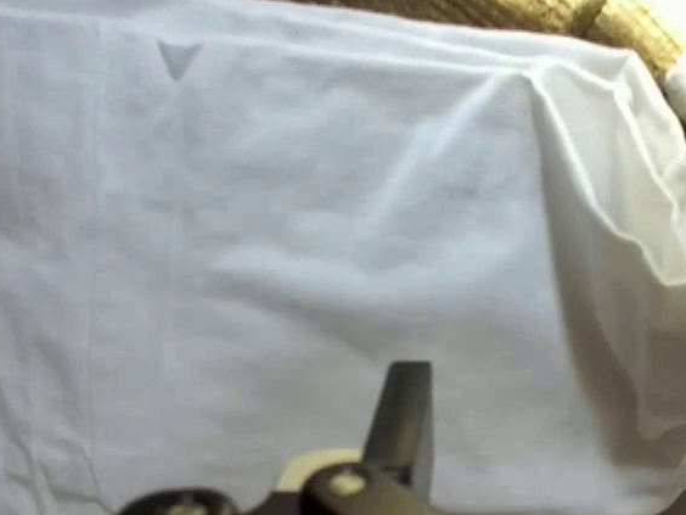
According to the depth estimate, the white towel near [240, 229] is 0.26m from the camera.
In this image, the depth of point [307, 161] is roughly 0.26m.
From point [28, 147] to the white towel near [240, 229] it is 0.07m.
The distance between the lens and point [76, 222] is 0.27m.
